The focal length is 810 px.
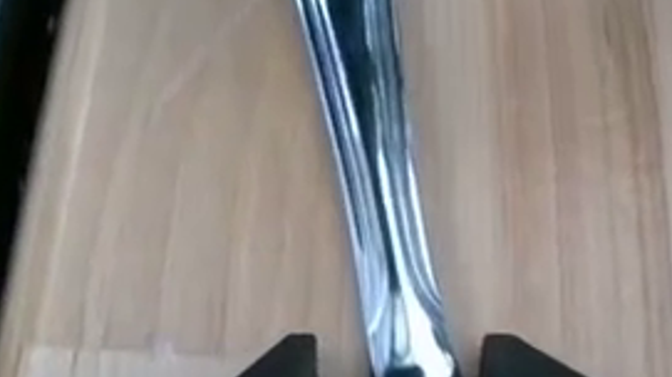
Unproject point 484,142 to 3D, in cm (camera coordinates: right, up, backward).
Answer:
(1.9, 0.6, -10.5)

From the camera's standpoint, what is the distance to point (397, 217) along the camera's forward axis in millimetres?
99

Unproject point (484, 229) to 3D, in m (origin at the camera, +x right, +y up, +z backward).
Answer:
(0.018, -0.005, -0.100)

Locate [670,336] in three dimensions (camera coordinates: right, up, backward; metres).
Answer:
(0.040, -0.017, -0.094)

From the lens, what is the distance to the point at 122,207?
103mm

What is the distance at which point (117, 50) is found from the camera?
4.38 inches

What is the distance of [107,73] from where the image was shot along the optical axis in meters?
0.110

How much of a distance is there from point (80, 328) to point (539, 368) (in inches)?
2.17

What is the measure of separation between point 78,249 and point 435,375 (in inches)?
1.85

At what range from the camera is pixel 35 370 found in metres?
0.097

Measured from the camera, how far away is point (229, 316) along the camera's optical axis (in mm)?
97

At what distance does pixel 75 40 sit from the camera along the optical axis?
11.2 centimetres

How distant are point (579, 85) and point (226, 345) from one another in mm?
58

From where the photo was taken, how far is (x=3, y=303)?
0.327ft

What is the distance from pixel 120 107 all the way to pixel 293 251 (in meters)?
0.031

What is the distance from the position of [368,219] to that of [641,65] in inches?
1.75

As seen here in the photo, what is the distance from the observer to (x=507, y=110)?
0.350 ft
